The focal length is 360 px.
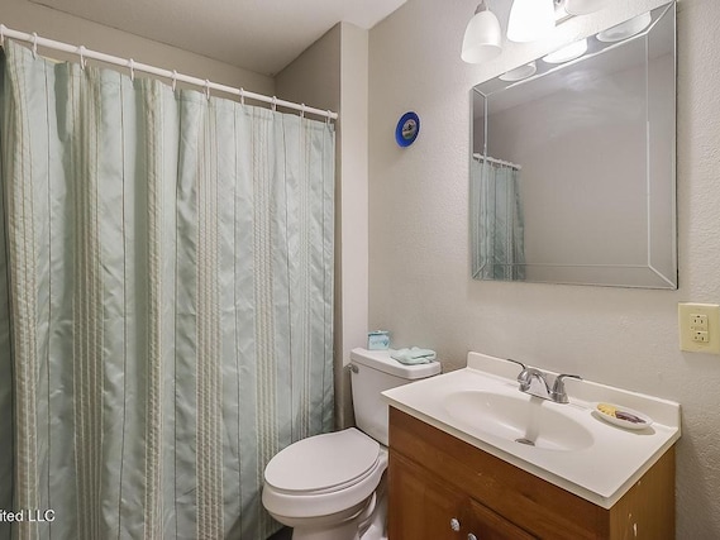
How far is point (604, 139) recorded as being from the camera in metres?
1.07

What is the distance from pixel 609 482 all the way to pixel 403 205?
122 cm

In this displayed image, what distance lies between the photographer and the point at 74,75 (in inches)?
44.7

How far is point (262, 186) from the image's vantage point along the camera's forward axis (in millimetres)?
1542

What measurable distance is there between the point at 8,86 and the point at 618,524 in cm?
190

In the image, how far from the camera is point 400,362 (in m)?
1.48

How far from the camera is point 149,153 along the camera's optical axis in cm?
125

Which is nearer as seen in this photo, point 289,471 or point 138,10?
point 289,471

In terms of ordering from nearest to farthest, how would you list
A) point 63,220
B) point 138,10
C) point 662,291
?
point 662,291, point 63,220, point 138,10

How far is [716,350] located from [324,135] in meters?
1.56

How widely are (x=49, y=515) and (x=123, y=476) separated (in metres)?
0.23

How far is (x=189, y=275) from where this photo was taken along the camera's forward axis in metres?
1.35

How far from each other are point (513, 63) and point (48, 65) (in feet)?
5.06

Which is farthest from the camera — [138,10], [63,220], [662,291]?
[138,10]

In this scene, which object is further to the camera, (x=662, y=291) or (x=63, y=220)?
(x=63, y=220)

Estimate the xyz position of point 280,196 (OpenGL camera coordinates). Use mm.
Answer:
(-355, 325, -1577)

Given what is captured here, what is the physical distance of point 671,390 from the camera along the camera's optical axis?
96cm

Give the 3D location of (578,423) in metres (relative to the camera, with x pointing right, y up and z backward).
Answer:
(0.59, -0.41, -0.99)

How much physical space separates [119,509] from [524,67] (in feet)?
6.68

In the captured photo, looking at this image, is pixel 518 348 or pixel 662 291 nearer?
pixel 662 291

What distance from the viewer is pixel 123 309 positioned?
1.21 metres

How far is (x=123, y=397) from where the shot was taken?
1.21 meters

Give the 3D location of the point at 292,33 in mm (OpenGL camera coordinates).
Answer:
(-346, 1214, -1830)
